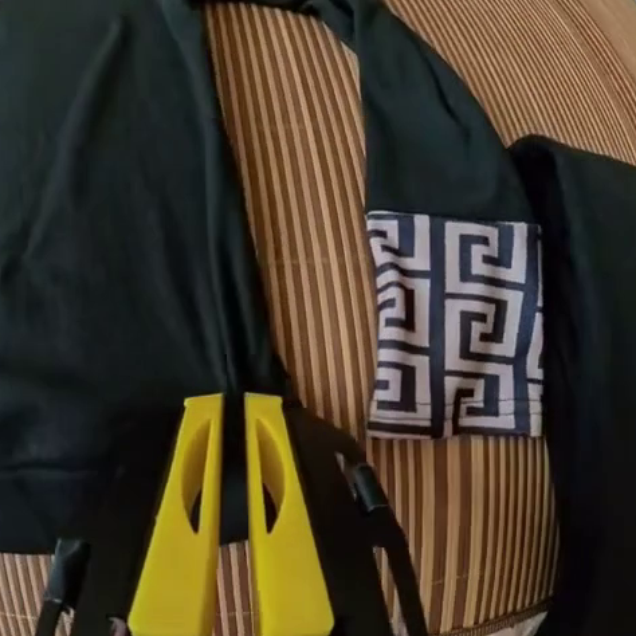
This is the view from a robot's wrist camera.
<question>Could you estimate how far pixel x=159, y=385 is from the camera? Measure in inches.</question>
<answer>5.4 in, roughly.</answer>
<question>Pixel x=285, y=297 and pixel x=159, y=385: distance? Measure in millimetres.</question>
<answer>Around 64 mm.</answer>
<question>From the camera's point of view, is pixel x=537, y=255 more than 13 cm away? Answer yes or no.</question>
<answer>Yes</answer>
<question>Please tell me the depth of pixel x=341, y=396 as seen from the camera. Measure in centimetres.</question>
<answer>That's 15.7 cm.</answer>
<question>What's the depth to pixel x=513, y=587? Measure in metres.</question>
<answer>Maybe 0.155 m.</answer>
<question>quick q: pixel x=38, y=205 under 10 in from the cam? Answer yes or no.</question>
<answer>Yes</answer>
